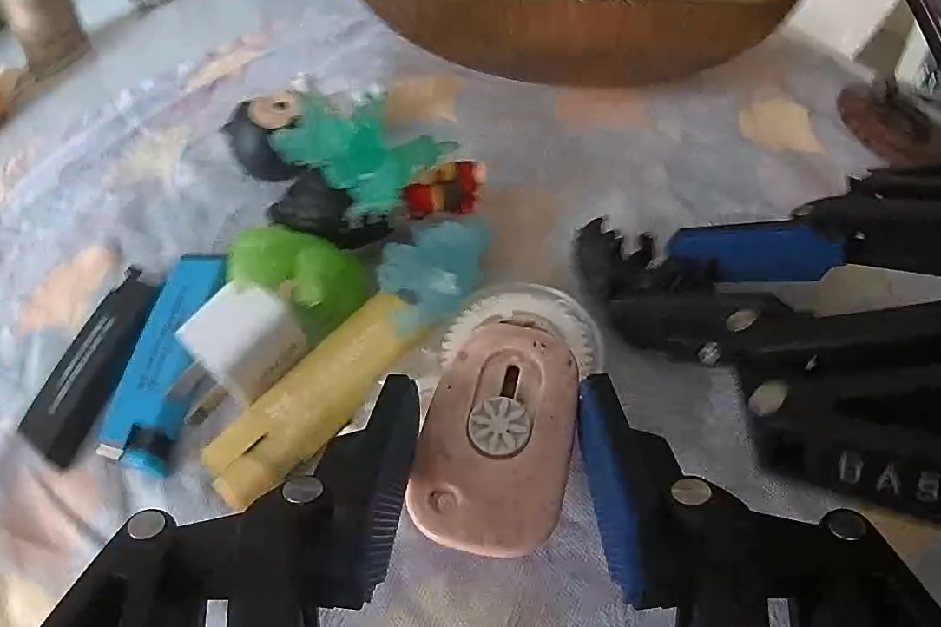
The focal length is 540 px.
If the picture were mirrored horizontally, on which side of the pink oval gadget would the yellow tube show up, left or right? right
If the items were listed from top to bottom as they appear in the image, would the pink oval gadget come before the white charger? no
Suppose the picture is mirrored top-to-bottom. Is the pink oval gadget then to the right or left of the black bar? right
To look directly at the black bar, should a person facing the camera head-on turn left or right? right
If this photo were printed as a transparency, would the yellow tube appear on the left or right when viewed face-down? right
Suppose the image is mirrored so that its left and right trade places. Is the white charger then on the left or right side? right
